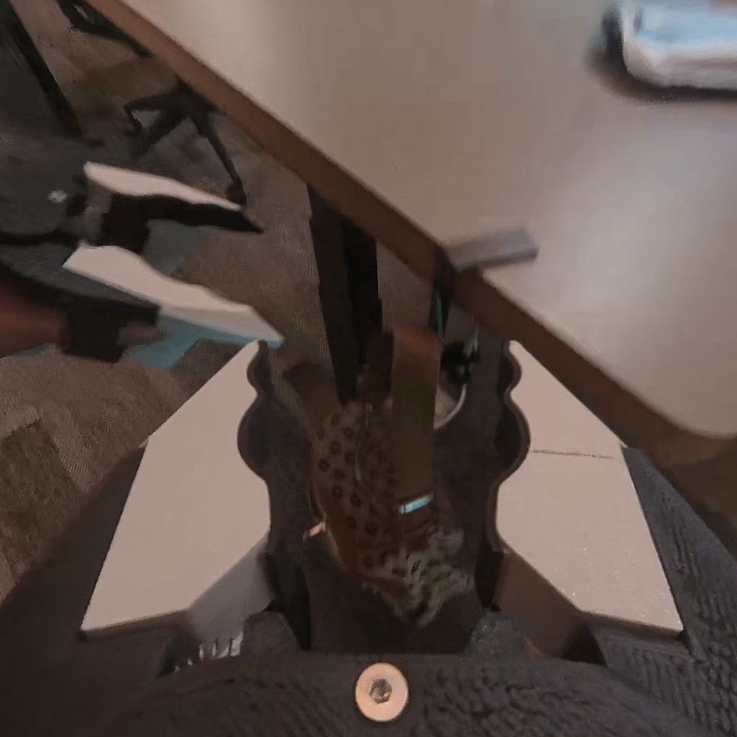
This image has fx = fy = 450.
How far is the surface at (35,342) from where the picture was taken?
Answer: 231 mm, roughly.
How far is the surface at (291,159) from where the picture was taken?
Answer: 309 mm, roughly.
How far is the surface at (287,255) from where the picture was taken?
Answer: 1375 mm, roughly.
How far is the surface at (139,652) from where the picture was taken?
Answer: 58 mm, roughly.
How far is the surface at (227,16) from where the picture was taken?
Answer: 380 mm, roughly.
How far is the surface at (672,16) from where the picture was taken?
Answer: 315 mm, roughly.
